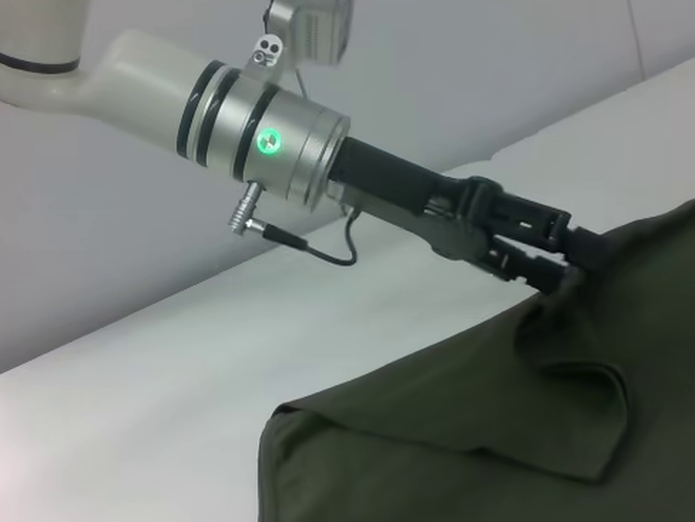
Between pixel (613,96) and the cloth at (566,481), the distance is 71.6 centimetres.
The image puts pixel (613,96) at a depth of 105.9 centimetres.
The range from the camera to the cloth at (566,481) is 44.8 centimetres.
The straight-line distance between pixel (338,417) and pixel (524,57) is 60.3 centimetres.
